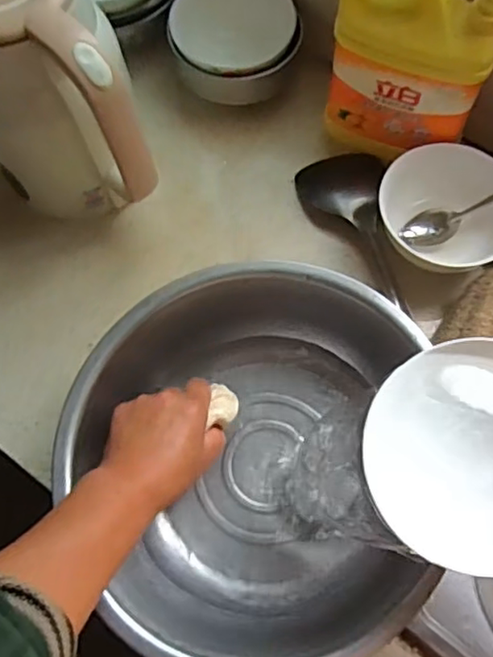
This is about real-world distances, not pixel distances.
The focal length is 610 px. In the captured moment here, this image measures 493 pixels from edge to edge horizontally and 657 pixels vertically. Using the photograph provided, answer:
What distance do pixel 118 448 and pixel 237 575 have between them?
0.533 feet

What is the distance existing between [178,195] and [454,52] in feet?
1.030

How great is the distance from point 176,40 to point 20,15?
24.6cm

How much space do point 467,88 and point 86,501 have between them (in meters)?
0.461

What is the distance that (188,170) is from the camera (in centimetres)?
67.5

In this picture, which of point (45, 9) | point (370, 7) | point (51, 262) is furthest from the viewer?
point (51, 262)

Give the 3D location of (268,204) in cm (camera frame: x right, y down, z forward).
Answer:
(2.4, -13.5, 66.2)

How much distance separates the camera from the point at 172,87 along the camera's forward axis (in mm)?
696

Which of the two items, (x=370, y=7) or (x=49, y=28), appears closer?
(x=49, y=28)

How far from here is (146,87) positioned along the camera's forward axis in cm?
69.2

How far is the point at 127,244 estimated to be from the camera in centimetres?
64.9

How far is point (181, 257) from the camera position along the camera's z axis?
64.5cm

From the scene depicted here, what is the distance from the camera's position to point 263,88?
0.689 m

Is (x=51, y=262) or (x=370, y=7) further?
(x=51, y=262)

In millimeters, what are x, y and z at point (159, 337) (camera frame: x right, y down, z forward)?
(-72, 7, 523)

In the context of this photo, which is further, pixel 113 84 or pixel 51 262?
pixel 51 262

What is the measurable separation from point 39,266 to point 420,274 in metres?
0.393

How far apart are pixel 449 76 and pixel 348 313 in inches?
9.14

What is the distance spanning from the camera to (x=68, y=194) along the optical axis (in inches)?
24.41

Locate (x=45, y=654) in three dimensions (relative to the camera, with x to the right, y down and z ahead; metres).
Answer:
(-0.102, 0.166, 0.332)

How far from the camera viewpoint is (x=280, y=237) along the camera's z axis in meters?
0.650

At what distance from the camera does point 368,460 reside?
38.4cm

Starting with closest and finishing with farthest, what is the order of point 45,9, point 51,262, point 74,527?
point 74,527 < point 45,9 < point 51,262
